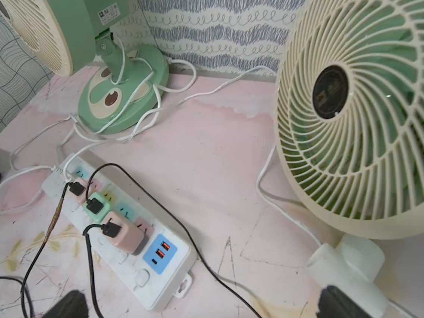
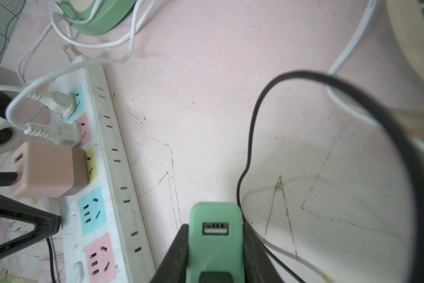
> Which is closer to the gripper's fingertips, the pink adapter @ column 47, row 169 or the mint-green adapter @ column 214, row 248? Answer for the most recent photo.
It's the mint-green adapter.
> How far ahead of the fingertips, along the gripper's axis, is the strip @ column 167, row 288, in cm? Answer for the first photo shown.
Estimated 13 centimeters.
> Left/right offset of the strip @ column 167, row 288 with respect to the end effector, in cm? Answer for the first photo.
I'd say 4 centimeters left.
